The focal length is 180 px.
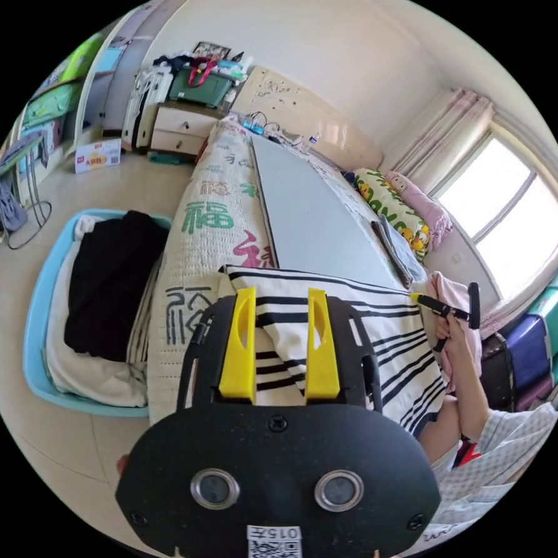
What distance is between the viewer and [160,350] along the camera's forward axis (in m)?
0.191

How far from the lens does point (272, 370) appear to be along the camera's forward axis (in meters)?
0.218

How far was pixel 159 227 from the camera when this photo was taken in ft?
1.831

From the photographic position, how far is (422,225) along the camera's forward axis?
4.514 ft

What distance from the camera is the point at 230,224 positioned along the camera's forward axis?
37.2 centimetres

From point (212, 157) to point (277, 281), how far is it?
0.687 metres

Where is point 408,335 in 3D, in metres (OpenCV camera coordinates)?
(0.409, 0.174, 0.439)

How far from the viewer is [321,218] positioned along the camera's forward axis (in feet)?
2.034

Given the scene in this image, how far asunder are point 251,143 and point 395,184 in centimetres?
180.9

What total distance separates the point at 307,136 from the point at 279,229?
2009mm

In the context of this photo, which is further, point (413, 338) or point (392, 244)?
point (392, 244)

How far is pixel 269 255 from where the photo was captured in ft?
1.223

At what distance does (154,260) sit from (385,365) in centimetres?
70.2

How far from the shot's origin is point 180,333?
0.207m

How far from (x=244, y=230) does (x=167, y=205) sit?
1140 millimetres

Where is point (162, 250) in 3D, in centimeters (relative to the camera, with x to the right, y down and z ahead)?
(-39.8, -9.9, 51.8)

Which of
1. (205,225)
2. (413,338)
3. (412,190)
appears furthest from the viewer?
(412,190)

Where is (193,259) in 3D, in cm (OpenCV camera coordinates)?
(-14.9, -3.6, 28.4)

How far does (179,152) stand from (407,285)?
2.195m

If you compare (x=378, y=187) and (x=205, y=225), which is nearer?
(x=205, y=225)

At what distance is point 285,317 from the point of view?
0.804 ft

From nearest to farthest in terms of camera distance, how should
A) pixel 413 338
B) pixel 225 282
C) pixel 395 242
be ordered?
pixel 225 282 → pixel 413 338 → pixel 395 242

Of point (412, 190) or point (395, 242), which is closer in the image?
point (395, 242)
